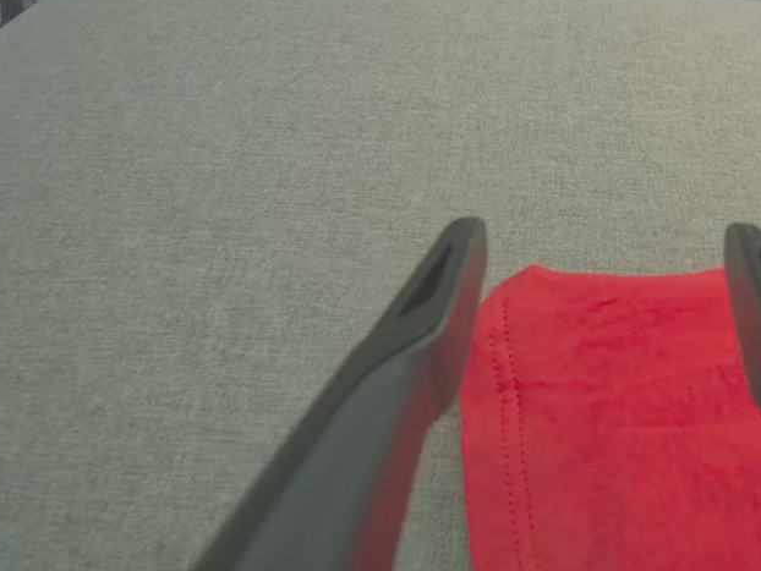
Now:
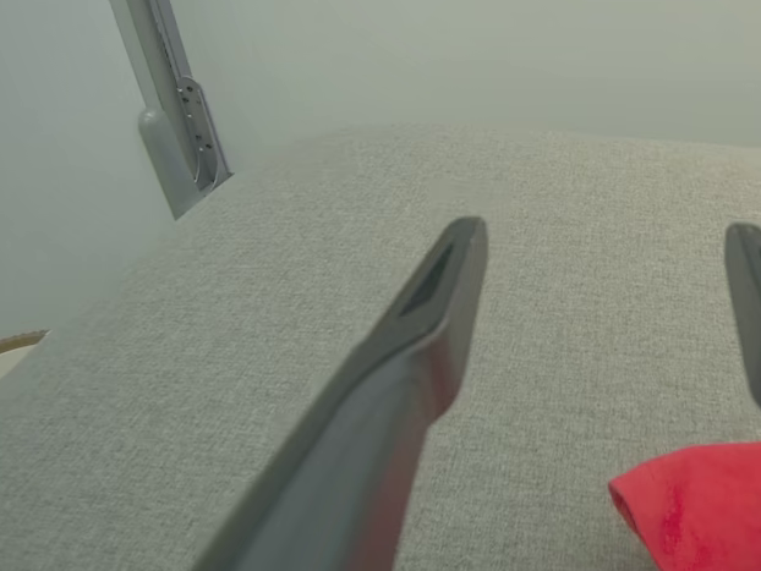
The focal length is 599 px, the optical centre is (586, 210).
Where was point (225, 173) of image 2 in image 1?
[29, 5]
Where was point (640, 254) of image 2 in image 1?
[527, 150]
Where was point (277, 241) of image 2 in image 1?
[34, 142]
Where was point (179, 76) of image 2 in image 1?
out of view
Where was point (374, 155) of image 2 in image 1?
[177, 6]
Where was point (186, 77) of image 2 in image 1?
out of view
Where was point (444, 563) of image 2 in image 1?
out of view
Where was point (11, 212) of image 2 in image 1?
out of view
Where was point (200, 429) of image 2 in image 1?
out of view
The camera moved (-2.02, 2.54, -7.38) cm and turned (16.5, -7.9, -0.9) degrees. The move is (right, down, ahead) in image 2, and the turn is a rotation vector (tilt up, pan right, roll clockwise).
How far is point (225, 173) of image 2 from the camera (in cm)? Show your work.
Match in image 1: (29, 5)
Lens distortion: too large to triangulate
Depth by eye ≈ 93.8 cm
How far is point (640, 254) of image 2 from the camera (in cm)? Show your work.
Match in image 1: (527, 150)
Lens distortion: small
Corrected for the turn = (527, 150) rotated by (-16.5, 7.9, 0.9) degrees = (610, 324)
Parallax in y = 324 - 254 = 70 px
Pixels from centre = 324 - 210 = 114 px
Depth = (focal length * move down - pixels from centre * move ahead) / parallax = (599 * 2.54 - 114 * (-7.38)) / 70 = (1521.46 - (-841.32)) / 70 = 2362.78 / 70 = 33.8 cm
